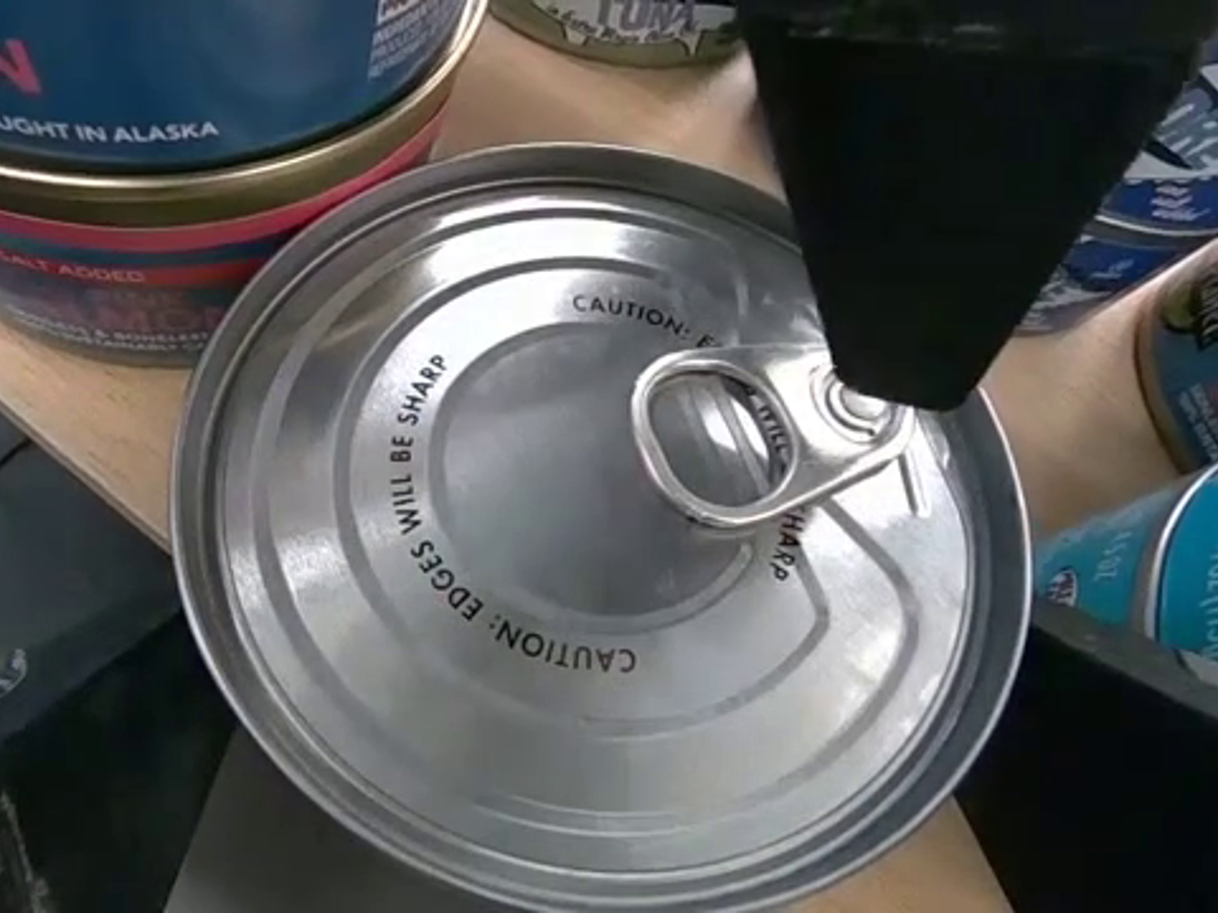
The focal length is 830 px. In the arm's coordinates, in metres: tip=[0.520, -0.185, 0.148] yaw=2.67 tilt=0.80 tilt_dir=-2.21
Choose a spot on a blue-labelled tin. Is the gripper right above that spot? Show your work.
Blue-labelled tin: pixel (1198, 566)
Going straight down, the gripper lands at: (592, 596)
Gap right in the picture: about 0.062 m
Gap up in the picture: about -0.001 m
Picture right, in the arm's axes = (cos(yaw), sin(yaw)) = (cos(2.67), sin(2.67)) = (-0.891, 0.454)
Picture up, in the arm's axes = (-sin(yaw), cos(yaw)) = (-0.454, -0.891)
Move = gap right * picture right + gap up * picture up = 0.062 * (-0.891, 0.454) + (-0.001) * (-0.454, -0.891) = (-0.055, 0.029) m
Target = tip + move = (0.520, -0.185) + (-0.055, 0.029) = (0.465, -0.156) m
Length of the move = sqrt((-0.055)^2 + 0.029^2) = 0.062 m
Lined up (within 0.02 m)? 0.062 >= 0.02, so no
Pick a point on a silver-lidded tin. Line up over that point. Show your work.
Silver-lidded tin: pixel (633, 708)
Going straight down, the gripper lands at: (592, 596)
Gap right in the picture: about -0.004 m
Gap up in the picture: about -0.018 m
Picture right, in the arm's axes = (cos(yaw), sin(yaw)) = (cos(2.67), sin(2.67)) = (-0.891, 0.454)
Picture up, in the arm's axes = (-sin(yaw), cos(yaw)) = (-0.454, -0.891)
Move = gap right * picture right + gap up * picture up = -0.004 * (-0.891, 0.454) + (-0.018) * (-0.454, -0.891) = (0.012, 0.014) m
Target = tip + move = (0.520, -0.185) + (0.012, 0.014) = (0.532, -0.171) m
Length of the move = sqrt(0.012^2 + 0.014^2) = 0.018 m
Lined up before moving (within 0.02 m)? 0.018 < 0.02, so yes
